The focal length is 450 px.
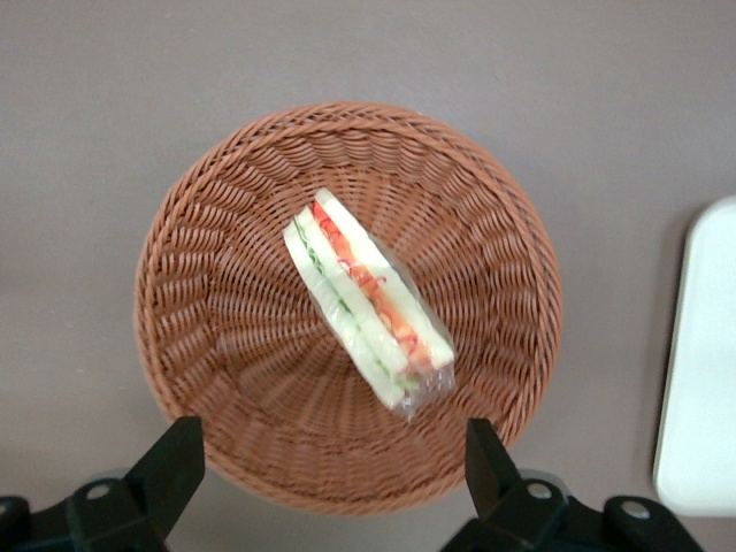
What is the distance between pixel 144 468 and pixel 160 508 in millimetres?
13

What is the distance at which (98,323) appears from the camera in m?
0.360

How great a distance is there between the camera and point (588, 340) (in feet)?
1.200

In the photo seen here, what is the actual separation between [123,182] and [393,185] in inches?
8.14

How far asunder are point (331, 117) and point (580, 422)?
0.318 metres

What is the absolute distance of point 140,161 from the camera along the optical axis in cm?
33.7

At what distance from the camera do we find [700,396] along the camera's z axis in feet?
1.225

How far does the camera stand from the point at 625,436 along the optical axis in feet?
1.251

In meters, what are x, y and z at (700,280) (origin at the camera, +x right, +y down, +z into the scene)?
(0.264, -0.002, 0.355)

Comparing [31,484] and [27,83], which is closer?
[27,83]

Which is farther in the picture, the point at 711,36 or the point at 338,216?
the point at 711,36

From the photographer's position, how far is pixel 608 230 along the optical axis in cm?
35.0

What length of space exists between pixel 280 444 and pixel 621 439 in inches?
11.42

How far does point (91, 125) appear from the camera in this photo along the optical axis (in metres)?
0.332

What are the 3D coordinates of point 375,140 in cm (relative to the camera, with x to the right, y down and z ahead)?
(0.3, -9.2, 29.1)

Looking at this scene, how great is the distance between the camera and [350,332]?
257 millimetres
